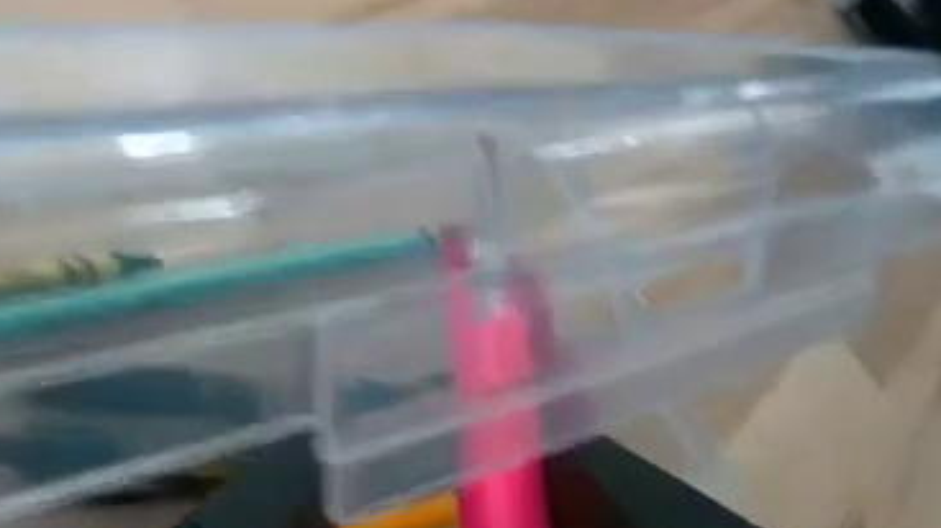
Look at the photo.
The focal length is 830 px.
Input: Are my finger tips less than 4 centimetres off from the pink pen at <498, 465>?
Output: Yes
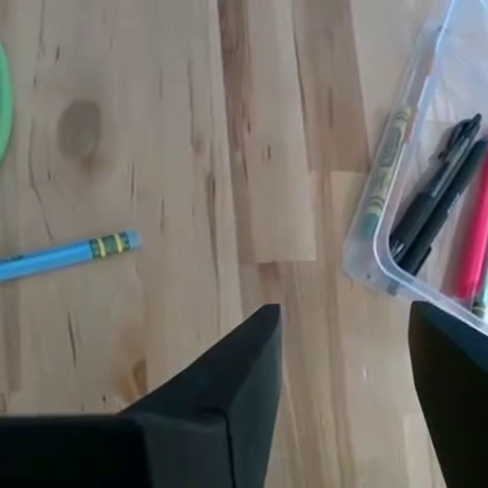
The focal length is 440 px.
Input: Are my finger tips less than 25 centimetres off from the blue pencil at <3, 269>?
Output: Yes
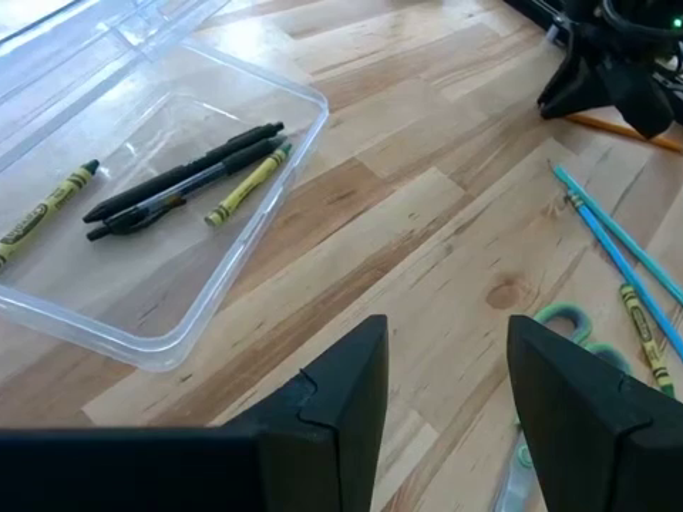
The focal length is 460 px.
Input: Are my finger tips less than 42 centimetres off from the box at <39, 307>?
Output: Yes
